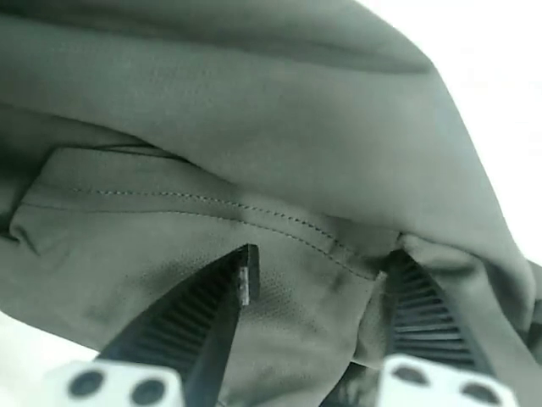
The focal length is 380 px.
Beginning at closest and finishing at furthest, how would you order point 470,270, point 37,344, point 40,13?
1. point 40,13
2. point 470,270
3. point 37,344

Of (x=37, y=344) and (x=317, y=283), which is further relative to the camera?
(x=37, y=344)

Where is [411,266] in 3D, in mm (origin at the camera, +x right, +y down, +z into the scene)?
(40, 19, 117)

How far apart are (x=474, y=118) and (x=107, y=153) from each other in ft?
0.393

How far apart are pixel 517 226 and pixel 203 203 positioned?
0.366 feet

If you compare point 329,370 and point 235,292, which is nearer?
point 235,292

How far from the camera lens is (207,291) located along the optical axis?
105 mm

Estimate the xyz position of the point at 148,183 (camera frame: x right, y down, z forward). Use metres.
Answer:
(-0.044, -0.007, 0.129)

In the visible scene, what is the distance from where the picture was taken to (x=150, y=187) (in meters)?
0.129

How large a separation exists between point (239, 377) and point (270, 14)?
0.123 metres

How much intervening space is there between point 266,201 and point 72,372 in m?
0.074

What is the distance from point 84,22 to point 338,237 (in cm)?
10.1

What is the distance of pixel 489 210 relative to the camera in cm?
11.9

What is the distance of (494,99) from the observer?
0.119 meters

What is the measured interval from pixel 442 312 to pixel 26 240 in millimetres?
132

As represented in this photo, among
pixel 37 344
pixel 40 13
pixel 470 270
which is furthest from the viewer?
pixel 37 344

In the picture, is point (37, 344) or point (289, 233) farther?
point (37, 344)

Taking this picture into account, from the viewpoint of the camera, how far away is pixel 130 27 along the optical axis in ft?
0.353

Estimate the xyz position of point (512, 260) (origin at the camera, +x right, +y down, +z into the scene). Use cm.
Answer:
(7.6, 1.9, 12.5)

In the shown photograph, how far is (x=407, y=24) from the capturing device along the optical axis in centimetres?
11.1

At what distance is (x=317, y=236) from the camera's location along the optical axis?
13.3 centimetres

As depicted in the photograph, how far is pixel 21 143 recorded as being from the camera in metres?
0.128

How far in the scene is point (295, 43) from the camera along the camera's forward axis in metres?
0.106
